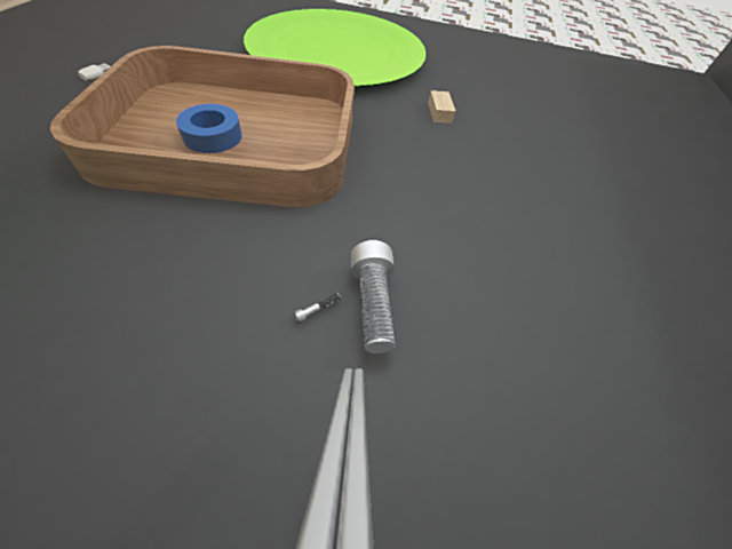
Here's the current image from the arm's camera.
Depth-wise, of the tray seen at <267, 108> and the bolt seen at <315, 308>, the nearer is the bolt.
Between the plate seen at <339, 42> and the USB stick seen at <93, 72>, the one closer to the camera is the USB stick.
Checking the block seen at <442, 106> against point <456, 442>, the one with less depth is point <456, 442>.
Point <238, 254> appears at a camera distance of 10.6 in.
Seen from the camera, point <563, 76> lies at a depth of 20.5 in.
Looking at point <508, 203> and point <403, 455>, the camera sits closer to point <403, 455>.
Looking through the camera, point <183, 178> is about 11.3 in away.
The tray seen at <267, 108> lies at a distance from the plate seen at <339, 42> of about 8.2 in.
